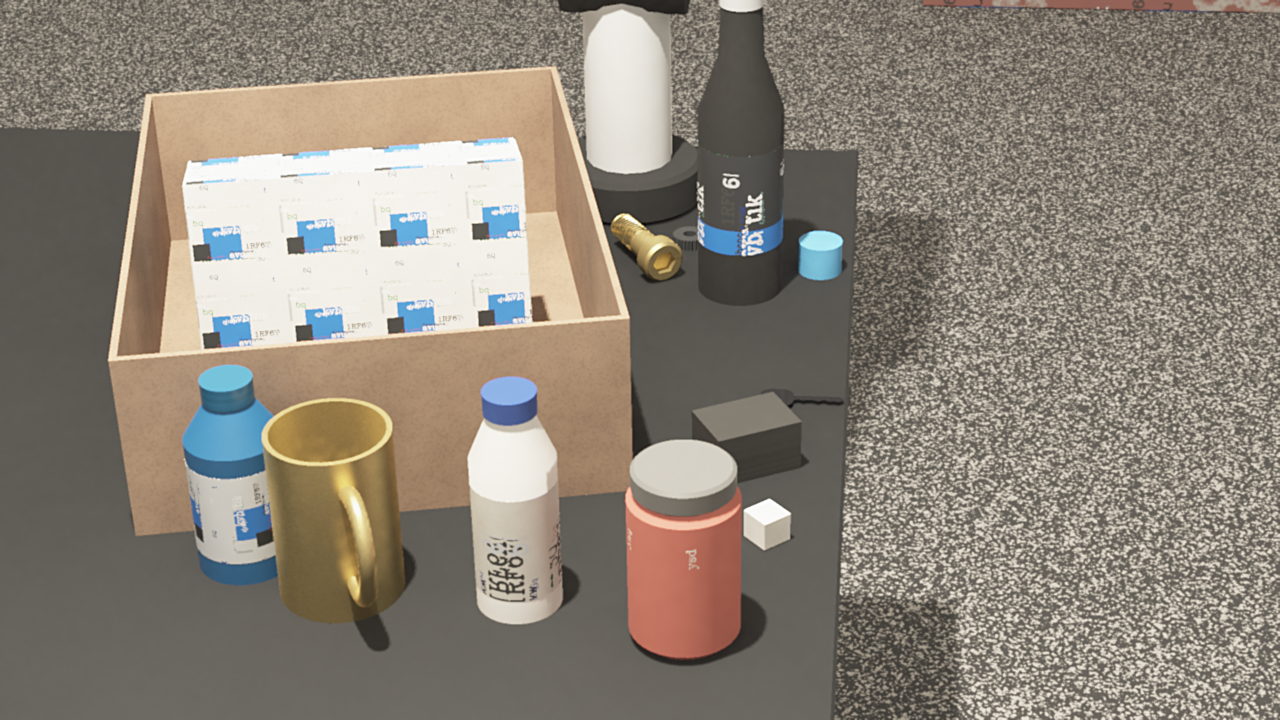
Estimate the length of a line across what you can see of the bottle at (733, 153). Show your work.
Physical size ≈ 5.8 cm
Edges: (698, 153), (783, 153)
Size in the image = 783 - 698 = 85 px
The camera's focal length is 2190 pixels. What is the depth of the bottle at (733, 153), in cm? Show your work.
Depth = focal length * physical size / size in the image = 2190 * 5.8 / 85 = 149.4 cm
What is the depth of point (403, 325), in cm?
141.1
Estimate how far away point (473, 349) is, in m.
1.276
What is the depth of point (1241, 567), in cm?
245.9
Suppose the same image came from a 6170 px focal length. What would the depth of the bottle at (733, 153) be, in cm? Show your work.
Depth = focal length * physical size / size in the image = 6170 * 5.8 / 85 = 421.0 cm
